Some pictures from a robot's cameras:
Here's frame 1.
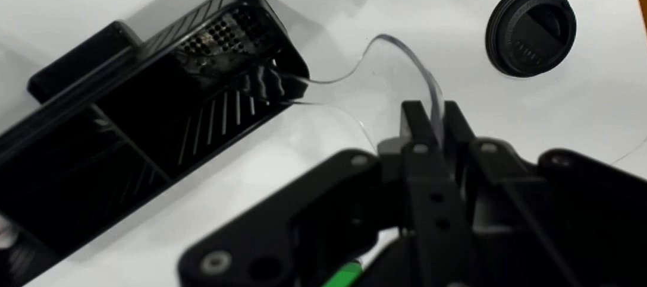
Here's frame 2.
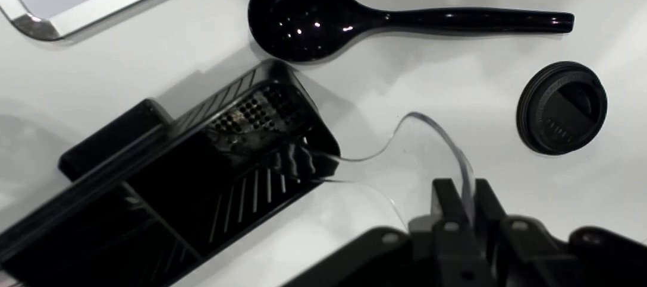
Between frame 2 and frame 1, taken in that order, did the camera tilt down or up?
down
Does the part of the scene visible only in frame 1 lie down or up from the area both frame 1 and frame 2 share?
down
